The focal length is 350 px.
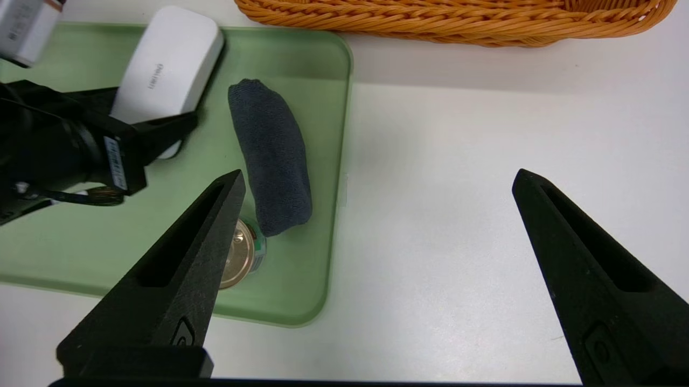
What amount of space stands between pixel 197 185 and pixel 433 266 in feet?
0.758

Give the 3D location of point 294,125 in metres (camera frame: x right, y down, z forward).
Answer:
(-0.042, -0.058, 0.301)

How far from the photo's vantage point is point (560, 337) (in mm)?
284

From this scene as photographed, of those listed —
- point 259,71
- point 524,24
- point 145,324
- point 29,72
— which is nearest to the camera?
point 145,324

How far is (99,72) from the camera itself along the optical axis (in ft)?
1.177

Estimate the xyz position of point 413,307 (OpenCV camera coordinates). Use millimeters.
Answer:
(60, 99, 302)

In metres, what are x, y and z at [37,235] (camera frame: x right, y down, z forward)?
(-0.311, 0.043, 0.353)

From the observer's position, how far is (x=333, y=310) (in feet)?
1.019

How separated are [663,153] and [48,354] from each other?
0.594 meters

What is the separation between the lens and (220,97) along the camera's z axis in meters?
0.339

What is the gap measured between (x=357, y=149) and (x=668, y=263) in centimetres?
27.3

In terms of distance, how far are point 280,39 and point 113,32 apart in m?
0.178

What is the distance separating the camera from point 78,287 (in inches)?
13.50

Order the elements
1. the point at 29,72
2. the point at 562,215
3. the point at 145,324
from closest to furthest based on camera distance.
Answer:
the point at 145,324, the point at 562,215, the point at 29,72

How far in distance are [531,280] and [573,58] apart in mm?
197

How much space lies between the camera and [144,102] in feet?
1.014

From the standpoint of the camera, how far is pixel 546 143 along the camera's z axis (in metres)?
0.300

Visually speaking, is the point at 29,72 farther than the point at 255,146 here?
Yes

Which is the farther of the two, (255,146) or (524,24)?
(255,146)

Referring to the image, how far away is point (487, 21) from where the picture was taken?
226 millimetres

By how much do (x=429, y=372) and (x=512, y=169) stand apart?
7.42 inches

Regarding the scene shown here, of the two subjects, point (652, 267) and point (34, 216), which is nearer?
point (652, 267)

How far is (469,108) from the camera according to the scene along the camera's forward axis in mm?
311
